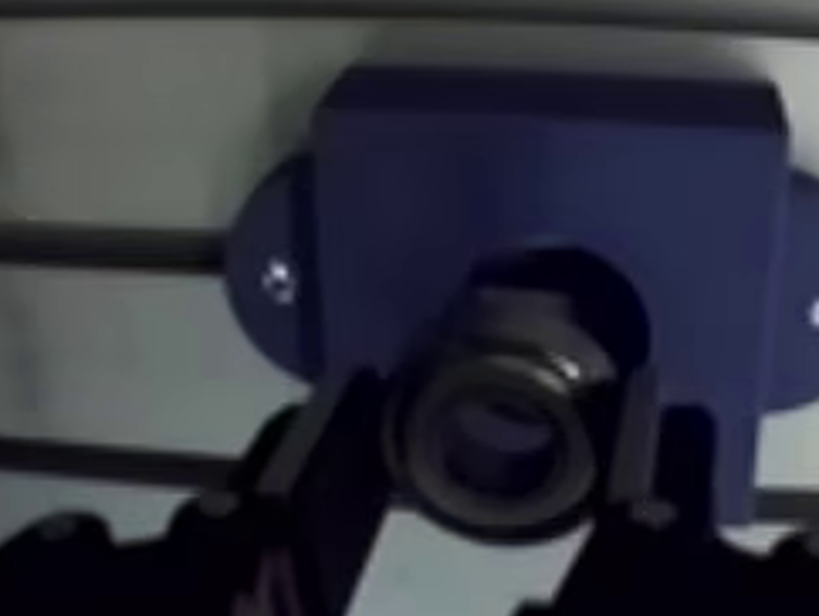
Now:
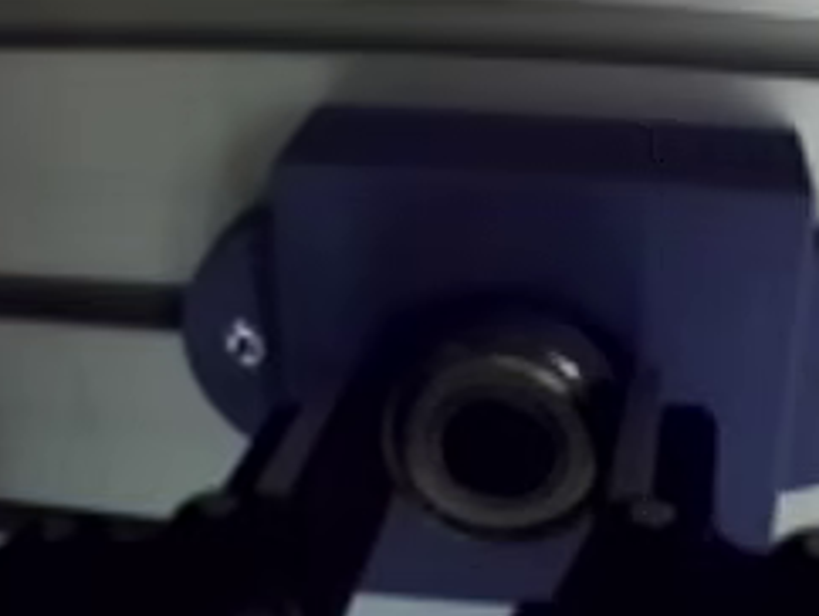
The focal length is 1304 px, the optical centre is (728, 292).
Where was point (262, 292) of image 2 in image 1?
[299, 234]
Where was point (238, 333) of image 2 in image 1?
[274, 273]
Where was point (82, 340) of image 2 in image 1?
[130, 285]
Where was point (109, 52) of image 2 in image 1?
[162, 19]
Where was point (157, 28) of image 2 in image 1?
out of view
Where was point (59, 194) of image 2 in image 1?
[112, 150]
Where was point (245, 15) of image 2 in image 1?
out of view
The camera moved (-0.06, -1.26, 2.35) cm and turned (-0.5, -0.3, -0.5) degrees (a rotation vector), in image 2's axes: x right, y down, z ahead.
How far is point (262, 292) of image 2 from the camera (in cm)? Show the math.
Match in image 1: (299, 234)
Lens distortion: too large to triangulate
Depth ≈ 19.4 cm
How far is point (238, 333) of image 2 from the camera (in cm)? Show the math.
Match in image 1: (274, 273)
Lens distortion: too large to triangulate
Depth ≈ 19.8 cm
